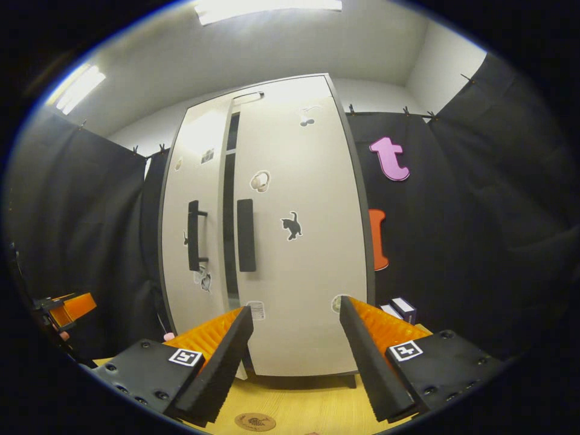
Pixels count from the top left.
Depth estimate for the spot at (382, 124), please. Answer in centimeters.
92.5 cm
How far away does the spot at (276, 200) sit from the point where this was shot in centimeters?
40.4 cm
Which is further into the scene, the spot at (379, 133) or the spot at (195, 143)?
the spot at (379, 133)
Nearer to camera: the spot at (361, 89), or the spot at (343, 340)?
the spot at (343, 340)
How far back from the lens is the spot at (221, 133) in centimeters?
48.2 cm
